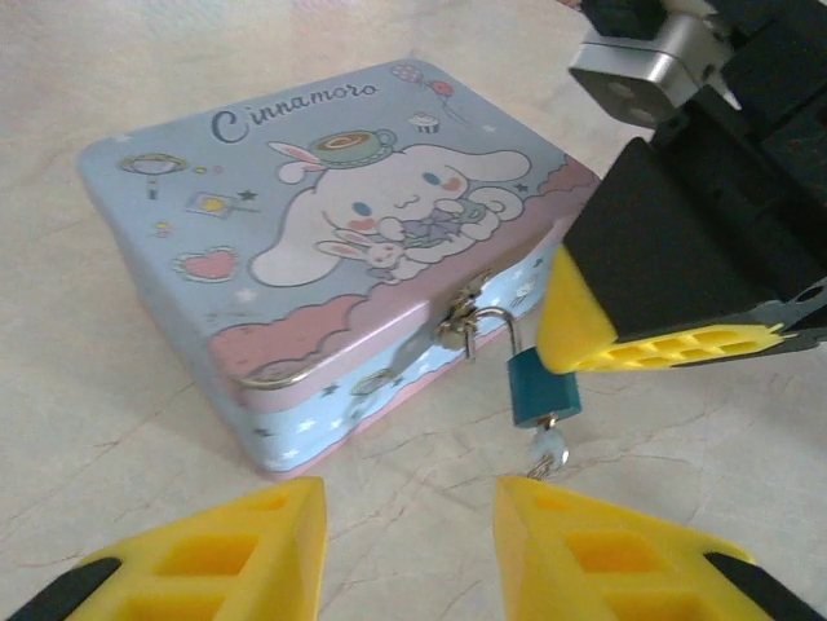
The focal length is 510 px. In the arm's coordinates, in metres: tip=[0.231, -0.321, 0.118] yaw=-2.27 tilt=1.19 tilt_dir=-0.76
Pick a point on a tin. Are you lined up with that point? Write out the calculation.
Tin: at (194, 220)
Where the gripper would land if lowered straight down: (362, 619)
Error right in the picture ≈ -0.067 m
Error up in the picture ≈ 0.100 m
Picture right, in the arm's axes = (cos(yaw), sin(yaw)) = (cos(-2.27), sin(-2.27)) = (-0.644, -0.765)
Picture up, in the arm's axes = (-sin(yaw), cos(yaw)) = (0.765, -0.644)
Move = error right · picture right + error up · picture up = -0.067 · (-0.644, -0.765) + 0.100 · (0.765, -0.644) = (0.120, -0.013) m
New position = tip + move = (0.231, -0.321) + (0.120, -0.013) = (0.351, -0.334) m
Distance to move = √(0.120² + (-0.013)²) = 0.121 m
Lined up (within 0.02 m)? 0.121 ≥ 0.02, so no
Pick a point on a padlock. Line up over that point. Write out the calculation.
Padlock: at (543, 387)
Where the gripper would land if lowered straight down: (362, 619)
Error right in the picture ≈ 0.052 m
Error up in the picture ≈ 0.057 m
Picture right, in the arm's axes = (cos(yaw), sin(yaw)) = (cos(-2.27), sin(-2.27)) = (-0.644, -0.765)
Picture up, in the arm's axes = (-sin(yaw), cos(yaw)) = (0.765, -0.644)
Move = error right · picture right + error up · picture up = 0.052 · (-0.644, -0.765) + 0.057 · (0.765, -0.644) = (0.010, -0.076) m
New position = tip + move = (0.231, -0.321) + (0.010, -0.076) = (0.241, -0.397) m
Distance to move = √(0.010² + (-0.076)²) = 0.077 m
Lined up before the move (within 0.02 m)? 0.077 ≥ 0.02, so no
